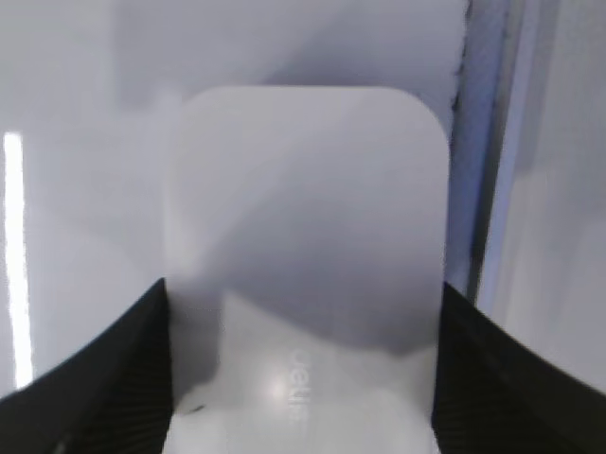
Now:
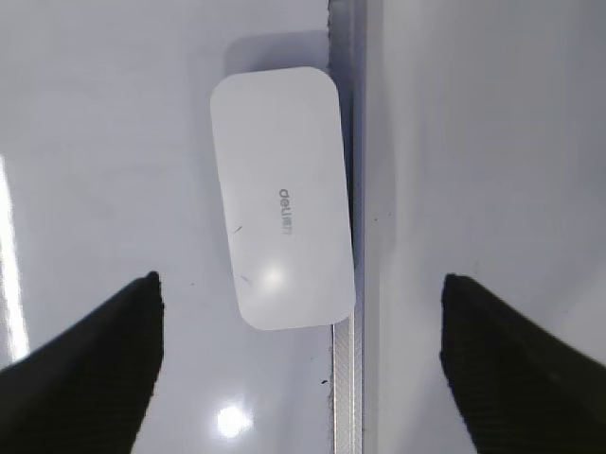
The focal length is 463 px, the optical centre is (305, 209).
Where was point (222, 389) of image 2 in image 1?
out of view
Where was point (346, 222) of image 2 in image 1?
hidden
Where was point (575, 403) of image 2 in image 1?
on the gripper
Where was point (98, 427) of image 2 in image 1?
on the gripper
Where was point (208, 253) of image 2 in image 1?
hidden
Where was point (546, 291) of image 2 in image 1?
out of view
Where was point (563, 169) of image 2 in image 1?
out of view
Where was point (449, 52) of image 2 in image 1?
out of view
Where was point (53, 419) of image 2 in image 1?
on the gripper
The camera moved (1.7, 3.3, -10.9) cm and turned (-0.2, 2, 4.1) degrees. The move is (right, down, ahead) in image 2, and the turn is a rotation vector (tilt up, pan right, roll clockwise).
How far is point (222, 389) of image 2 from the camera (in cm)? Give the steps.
Same point in image 1: out of view, so can't triangulate
Depth ≈ 27.5 cm
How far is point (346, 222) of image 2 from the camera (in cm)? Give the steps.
Same point in image 1: hidden, so can't triangulate
Depth ≈ 22.9 cm
